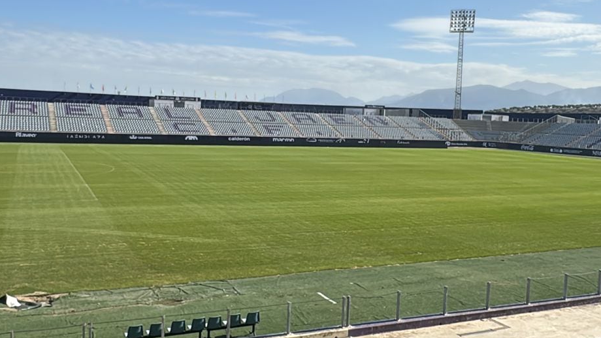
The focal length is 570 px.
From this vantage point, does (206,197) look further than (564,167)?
No

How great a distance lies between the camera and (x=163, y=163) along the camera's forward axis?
173ft

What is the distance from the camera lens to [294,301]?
51.5 feet

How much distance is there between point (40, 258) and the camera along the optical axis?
1940 cm

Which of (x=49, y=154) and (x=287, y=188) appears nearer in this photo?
(x=287, y=188)

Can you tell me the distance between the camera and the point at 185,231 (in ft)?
79.3

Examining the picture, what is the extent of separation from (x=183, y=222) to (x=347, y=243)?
311 inches

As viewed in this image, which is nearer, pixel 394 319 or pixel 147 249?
pixel 394 319

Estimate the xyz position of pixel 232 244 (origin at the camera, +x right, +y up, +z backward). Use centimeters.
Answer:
(-276, -295, -2231)

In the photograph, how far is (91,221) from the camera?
2566 cm

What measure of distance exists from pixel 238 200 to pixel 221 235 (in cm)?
936

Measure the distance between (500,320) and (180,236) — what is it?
13.5 metres

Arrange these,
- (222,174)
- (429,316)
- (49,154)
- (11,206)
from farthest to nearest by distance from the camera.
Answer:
1. (49,154)
2. (222,174)
3. (11,206)
4. (429,316)

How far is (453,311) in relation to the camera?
14.6m

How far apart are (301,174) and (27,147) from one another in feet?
120

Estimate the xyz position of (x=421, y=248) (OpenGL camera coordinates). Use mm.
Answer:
(4630, -3083, -22529)

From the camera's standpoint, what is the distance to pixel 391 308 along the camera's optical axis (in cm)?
1520

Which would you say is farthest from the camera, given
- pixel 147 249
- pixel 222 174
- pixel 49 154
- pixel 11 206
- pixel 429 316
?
pixel 49 154

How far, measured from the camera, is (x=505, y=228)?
89.6 ft

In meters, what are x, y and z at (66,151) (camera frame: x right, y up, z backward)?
(-26.56, 2.05, -62.25)

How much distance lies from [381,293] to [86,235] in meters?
12.8

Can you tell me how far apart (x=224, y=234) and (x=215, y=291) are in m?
7.67

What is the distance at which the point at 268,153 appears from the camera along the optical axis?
232 feet
